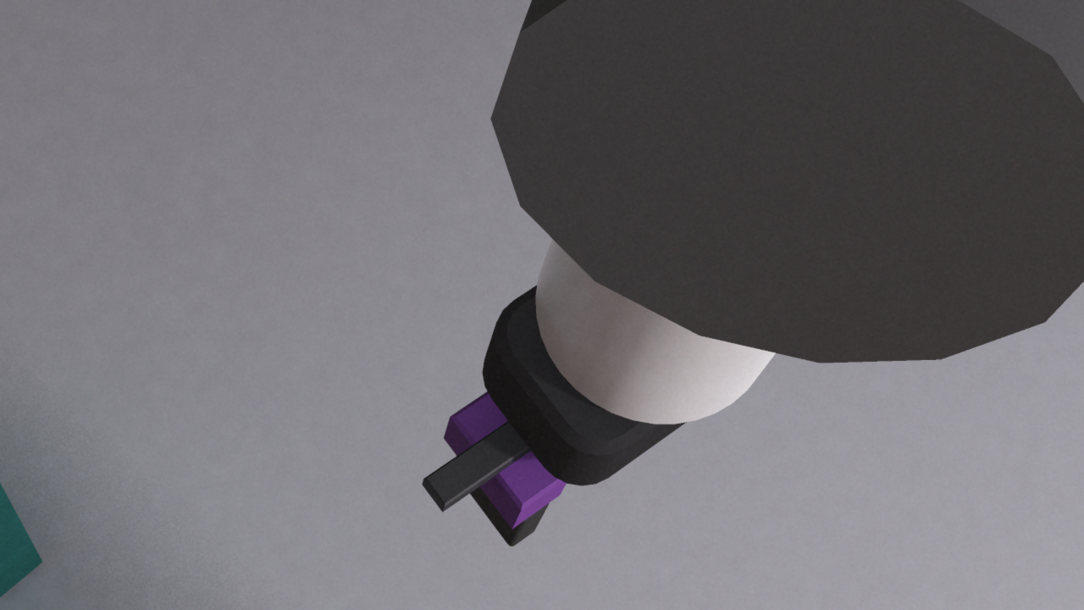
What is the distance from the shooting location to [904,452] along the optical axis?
5.768 ft

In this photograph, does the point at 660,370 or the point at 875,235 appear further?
the point at 660,370

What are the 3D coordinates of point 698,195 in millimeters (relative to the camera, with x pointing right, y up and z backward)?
(22, 16, -250)

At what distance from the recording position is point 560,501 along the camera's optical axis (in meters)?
1.728

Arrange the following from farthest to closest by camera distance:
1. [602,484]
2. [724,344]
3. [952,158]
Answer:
[602,484] > [724,344] > [952,158]

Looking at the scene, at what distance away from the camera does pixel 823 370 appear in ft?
5.948

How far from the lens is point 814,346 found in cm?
27.3

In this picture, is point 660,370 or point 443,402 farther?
point 443,402

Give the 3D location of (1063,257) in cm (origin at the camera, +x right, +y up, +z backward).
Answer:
(7.2, 0.6, -24.0)

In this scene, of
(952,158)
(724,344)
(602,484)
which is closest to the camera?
(952,158)

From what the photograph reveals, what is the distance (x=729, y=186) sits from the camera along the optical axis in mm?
247

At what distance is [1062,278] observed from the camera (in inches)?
9.60

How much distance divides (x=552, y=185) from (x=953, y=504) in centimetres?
153.7

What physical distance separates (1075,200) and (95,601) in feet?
5.085

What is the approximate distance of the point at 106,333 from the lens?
184.0 centimetres

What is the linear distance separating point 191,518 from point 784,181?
154.0 centimetres

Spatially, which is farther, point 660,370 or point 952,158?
point 660,370

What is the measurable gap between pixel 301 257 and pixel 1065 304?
82.0 centimetres

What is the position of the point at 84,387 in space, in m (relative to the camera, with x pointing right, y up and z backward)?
(-0.472, -0.085, -1.803)

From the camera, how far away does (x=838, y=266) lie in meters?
0.255

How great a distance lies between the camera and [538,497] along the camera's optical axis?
421mm

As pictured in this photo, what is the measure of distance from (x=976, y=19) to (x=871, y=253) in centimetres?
5.0
